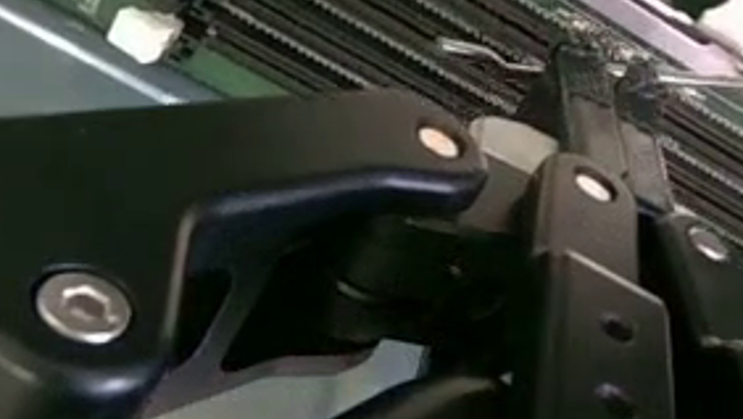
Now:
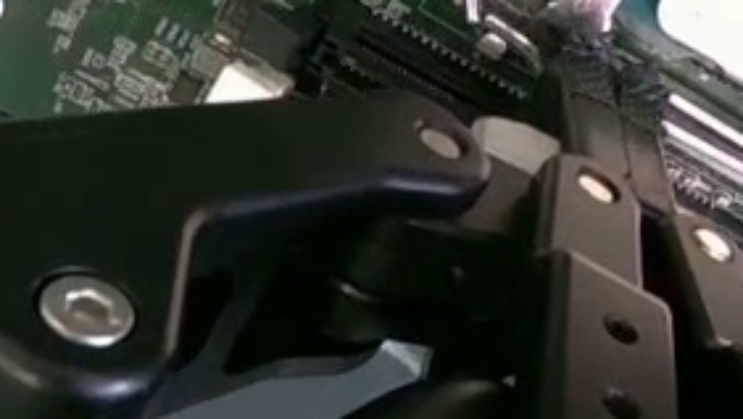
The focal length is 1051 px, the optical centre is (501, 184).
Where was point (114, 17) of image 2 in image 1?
out of view
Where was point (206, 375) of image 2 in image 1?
on the gripper
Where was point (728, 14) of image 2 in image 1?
out of view
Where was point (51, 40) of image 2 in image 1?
out of view
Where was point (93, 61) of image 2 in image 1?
out of view
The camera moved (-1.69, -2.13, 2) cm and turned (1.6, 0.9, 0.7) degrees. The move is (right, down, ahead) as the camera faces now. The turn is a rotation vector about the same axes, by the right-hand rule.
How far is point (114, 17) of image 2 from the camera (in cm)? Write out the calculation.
Same point in image 1: out of view, so can't triangulate
Depth by eye ≈ 15.5 cm
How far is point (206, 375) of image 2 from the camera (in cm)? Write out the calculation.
Same point in image 1: it moves with the camera, so can't triangulate
Depth by eye ≈ 9.9 cm
